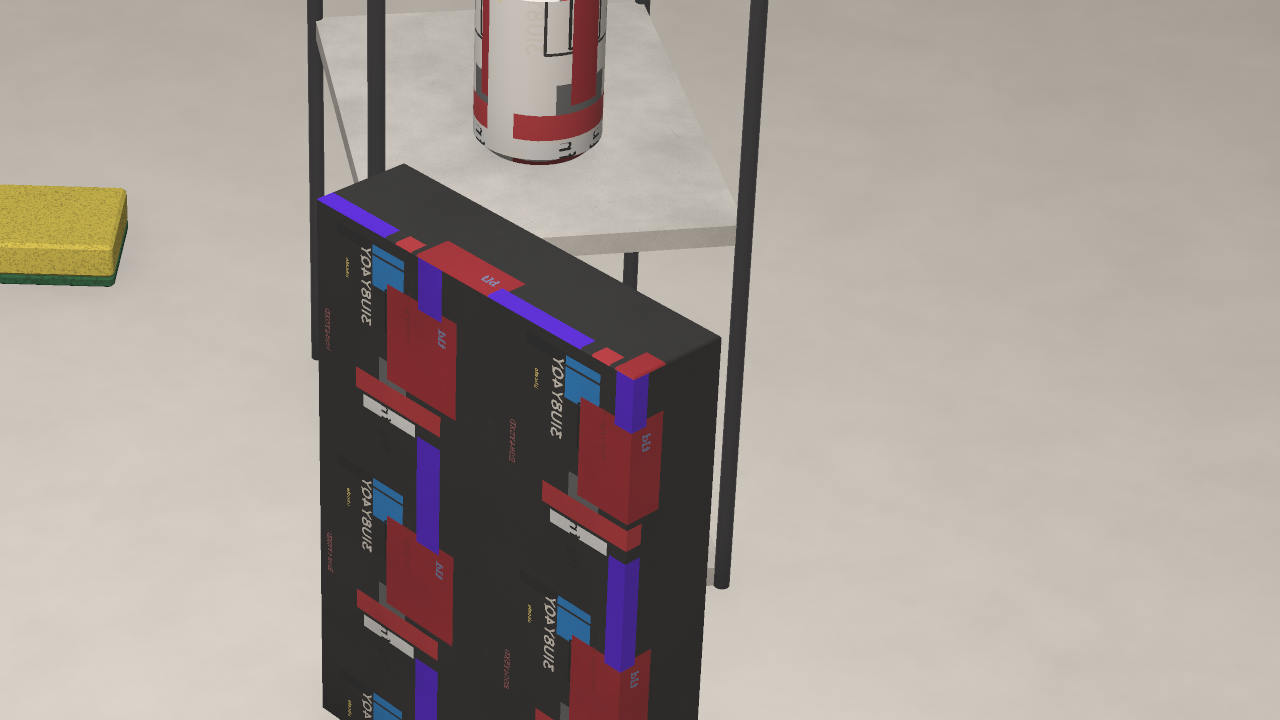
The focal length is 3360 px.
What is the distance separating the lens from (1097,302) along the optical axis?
1.96 metres

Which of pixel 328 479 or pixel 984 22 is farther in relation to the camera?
pixel 984 22

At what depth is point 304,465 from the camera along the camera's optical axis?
1.78 m

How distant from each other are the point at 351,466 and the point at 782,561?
298 mm

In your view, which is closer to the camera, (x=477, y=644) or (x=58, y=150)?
(x=477, y=644)

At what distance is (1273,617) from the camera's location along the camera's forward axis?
66.79 inches

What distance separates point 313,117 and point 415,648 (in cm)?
37.8

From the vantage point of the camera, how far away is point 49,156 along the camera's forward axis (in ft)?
6.75

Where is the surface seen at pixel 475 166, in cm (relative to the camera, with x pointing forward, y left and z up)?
(163.1, 8.0, 9.4)

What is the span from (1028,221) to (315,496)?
1.701 feet

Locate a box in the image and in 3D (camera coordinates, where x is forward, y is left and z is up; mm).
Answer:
(503, 471), at (1427, 58, -47)

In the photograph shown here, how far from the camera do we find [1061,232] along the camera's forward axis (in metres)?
2.03

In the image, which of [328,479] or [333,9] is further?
[333,9]

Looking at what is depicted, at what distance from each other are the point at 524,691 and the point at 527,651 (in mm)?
22

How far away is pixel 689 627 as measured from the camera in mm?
1440

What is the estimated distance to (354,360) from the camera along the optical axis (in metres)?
1.48

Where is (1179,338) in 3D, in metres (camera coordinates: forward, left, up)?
(1.927, -0.309, 0.012)

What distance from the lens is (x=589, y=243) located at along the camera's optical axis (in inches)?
62.21
